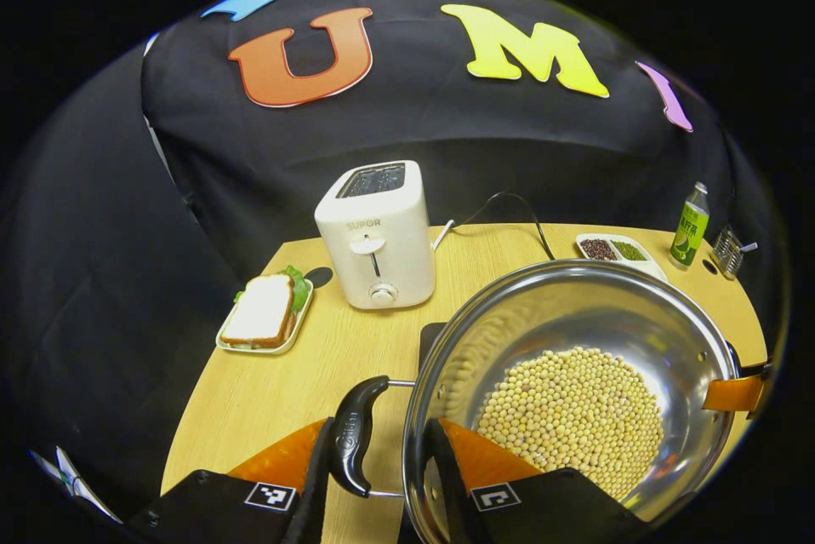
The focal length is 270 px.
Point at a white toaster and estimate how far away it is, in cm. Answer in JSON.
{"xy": [377, 234], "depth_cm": 26.1}
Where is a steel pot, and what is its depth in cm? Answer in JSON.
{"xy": [573, 312], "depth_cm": 19.2}
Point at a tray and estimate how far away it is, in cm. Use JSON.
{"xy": [276, 351], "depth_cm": 31.0}
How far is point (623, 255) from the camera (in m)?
0.332
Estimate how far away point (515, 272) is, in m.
0.174
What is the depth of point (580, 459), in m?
0.135
